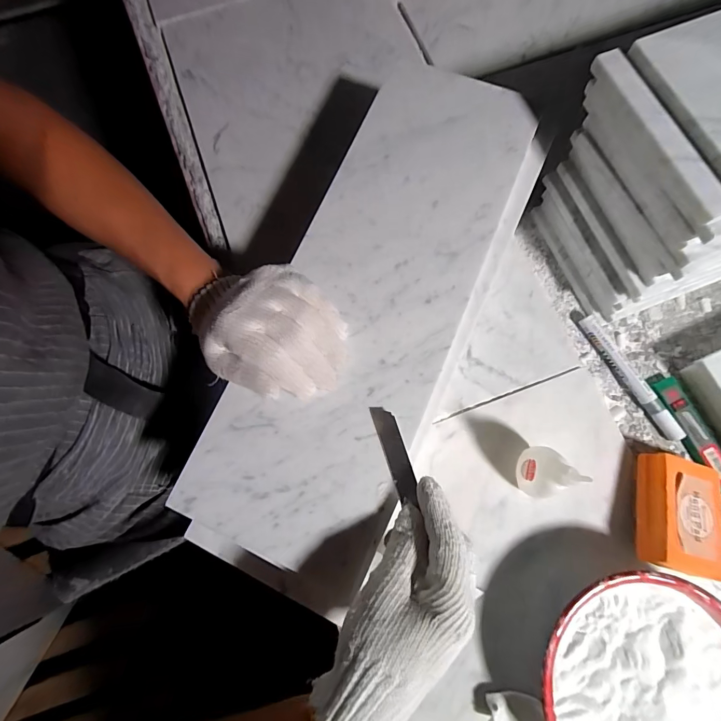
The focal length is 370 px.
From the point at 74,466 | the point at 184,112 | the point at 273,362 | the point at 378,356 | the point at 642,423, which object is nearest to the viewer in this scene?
the point at 273,362

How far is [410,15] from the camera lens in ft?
1.636

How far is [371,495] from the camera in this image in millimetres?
272

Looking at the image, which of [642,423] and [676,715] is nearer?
[676,715]

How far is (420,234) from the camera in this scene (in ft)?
1.039

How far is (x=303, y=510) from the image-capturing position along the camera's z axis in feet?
0.888

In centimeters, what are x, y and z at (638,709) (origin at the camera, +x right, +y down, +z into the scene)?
(21.1, 26.5, 27.8)

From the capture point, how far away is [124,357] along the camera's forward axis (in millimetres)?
356

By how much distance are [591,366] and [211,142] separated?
51.7cm

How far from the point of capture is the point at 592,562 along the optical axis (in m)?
0.334

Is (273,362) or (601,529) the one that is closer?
(273,362)

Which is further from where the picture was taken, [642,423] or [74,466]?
[642,423]

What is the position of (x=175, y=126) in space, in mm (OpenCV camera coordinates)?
(-242, -305, 477)

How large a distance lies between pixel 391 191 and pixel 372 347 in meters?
0.145

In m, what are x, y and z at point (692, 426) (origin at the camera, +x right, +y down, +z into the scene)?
(0.325, 0.065, 0.359)

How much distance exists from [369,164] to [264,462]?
0.908ft

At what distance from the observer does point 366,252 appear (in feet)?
1.030

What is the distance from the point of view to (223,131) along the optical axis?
46.2cm

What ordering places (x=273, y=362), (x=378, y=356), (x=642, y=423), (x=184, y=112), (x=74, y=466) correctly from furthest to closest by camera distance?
(x=184, y=112)
(x=642, y=423)
(x=74, y=466)
(x=378, y=356)
(x=273, y=362)

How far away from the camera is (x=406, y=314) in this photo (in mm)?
302

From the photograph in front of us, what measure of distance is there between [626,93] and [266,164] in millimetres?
358

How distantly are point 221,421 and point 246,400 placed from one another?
0.081 feet

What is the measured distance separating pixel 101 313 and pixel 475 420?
38.1cm
